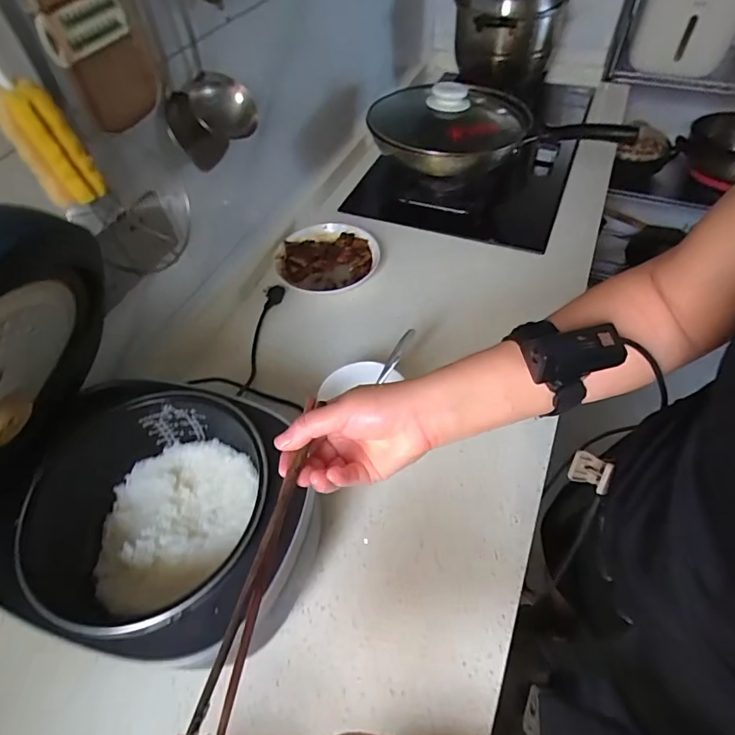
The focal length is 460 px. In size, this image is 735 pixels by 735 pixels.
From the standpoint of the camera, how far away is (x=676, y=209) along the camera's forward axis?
162.3 centimetres

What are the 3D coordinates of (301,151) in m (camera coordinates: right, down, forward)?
(-0.130, -0.428, 0.907)

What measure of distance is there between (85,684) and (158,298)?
1.598ft

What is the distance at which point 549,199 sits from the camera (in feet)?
3.47

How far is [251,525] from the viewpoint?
42.3 centimetres

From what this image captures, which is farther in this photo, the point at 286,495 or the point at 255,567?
the point at 286,495

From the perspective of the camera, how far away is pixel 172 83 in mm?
577

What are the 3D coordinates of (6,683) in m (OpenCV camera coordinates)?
(-0.428, 0.375, 0.544)

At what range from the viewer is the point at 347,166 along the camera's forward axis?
1.02m

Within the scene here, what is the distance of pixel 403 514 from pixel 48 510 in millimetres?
397

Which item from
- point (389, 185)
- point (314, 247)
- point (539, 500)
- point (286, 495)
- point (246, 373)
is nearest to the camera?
point (286, 495)

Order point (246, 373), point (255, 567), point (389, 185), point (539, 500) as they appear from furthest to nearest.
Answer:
point (389, 185)
point (246, 373)
point (539, 500)
point (255, 567)

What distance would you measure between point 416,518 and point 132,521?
13.52 inches

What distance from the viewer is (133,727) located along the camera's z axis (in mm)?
479

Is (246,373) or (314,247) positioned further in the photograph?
(314,247)

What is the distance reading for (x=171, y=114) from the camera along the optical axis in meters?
0.57

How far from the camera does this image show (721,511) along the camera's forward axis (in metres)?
0.24

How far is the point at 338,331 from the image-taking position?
0.80 metres

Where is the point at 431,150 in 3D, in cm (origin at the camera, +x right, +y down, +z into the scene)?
(11.4, -38.8, 81.7)

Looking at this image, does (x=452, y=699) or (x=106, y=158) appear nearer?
(x=452, y=699)

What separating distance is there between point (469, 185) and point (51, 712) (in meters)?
1.08

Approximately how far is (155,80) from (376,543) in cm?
62.0

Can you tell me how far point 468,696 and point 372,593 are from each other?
0.14m
